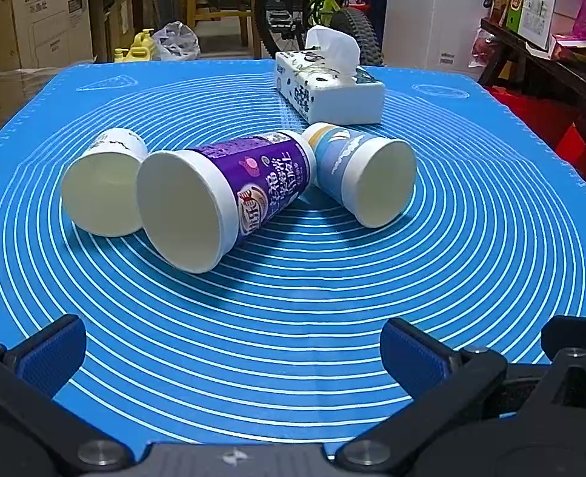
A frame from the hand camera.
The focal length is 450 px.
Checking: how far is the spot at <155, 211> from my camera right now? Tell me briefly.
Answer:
It's roughly 28.8 cm from the lens.
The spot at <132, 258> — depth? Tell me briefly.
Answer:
It's about 30.1 cm away.
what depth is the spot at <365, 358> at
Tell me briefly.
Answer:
25.2 cm or so.
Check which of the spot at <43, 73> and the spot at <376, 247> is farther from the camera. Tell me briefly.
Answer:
The spot at <43, 73> is farther.
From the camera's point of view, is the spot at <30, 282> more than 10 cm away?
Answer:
Yes
